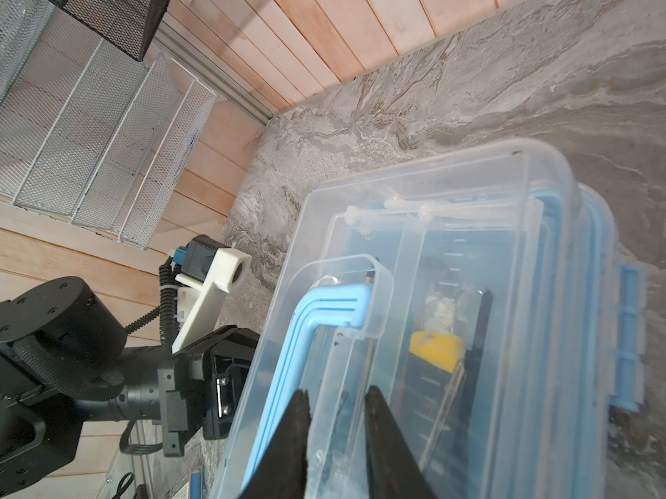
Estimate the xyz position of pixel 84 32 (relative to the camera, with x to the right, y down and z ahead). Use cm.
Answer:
(-46.1, -37.8, 51.2)

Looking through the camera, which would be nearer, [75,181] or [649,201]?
[649,201]

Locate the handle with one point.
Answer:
(334,302)

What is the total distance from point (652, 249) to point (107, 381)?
37.0cm

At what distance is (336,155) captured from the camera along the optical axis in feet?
1.37

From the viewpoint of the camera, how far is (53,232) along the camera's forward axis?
1.768 ft

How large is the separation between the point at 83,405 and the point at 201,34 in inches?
24.94

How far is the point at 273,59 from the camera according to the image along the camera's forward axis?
0.55 metres

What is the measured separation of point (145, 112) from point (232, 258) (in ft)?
1.65

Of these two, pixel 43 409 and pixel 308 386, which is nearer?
pixel 308 386

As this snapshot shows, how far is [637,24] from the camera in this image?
19.4 cm

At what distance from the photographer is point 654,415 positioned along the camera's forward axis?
135 millimetres

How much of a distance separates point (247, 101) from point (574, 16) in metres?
0.64

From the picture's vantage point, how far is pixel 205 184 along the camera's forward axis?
2.261 ft

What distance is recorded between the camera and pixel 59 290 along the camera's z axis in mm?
210

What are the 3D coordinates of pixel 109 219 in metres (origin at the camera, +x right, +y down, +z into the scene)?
(-0.434, -0.055, 0.544)

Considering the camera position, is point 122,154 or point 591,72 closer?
point 591,72

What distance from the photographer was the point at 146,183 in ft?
1.75
